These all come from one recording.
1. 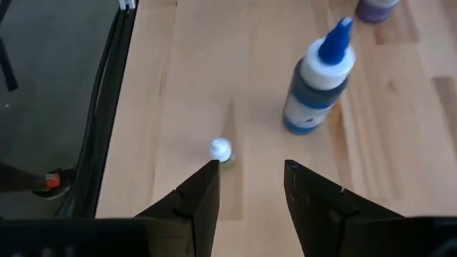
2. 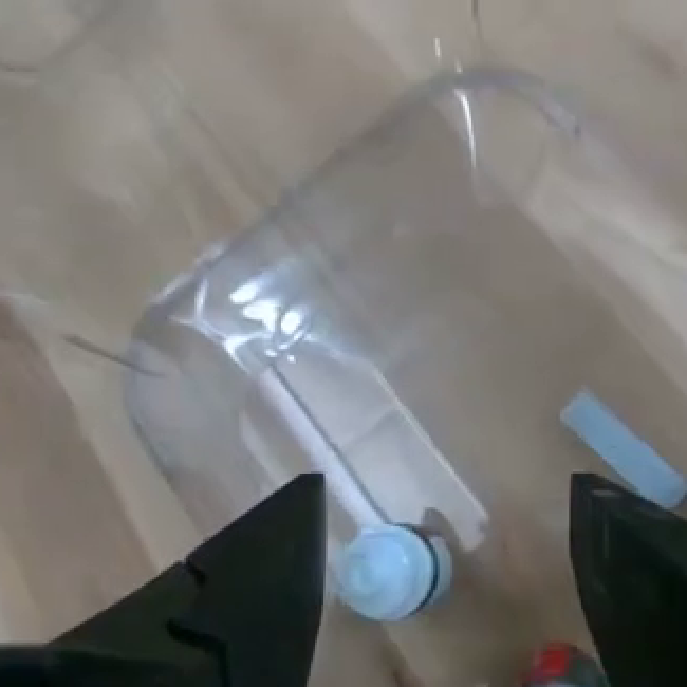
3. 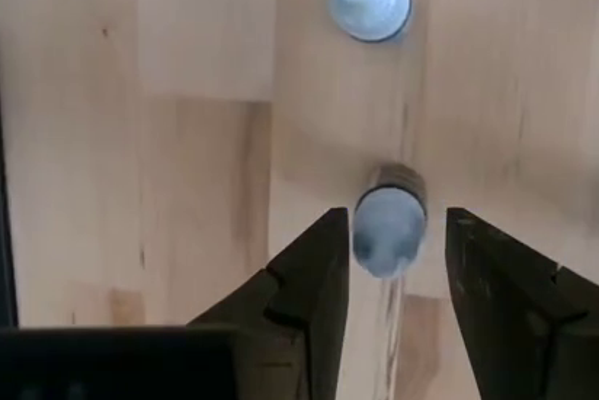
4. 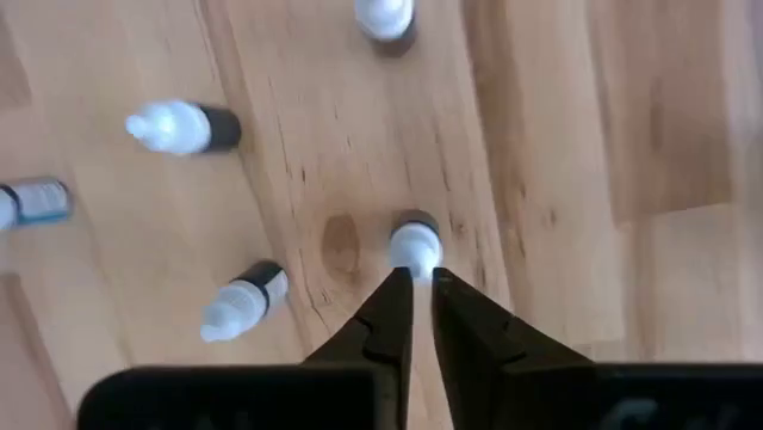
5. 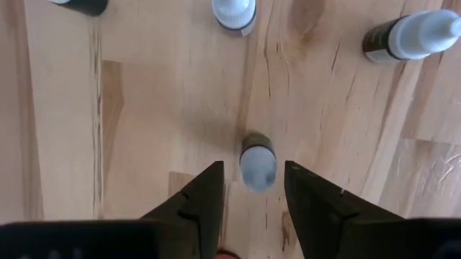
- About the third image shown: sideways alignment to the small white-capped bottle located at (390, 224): left by 0.003 m
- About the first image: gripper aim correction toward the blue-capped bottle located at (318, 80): right by 0.040 m, then up by 0.035 m
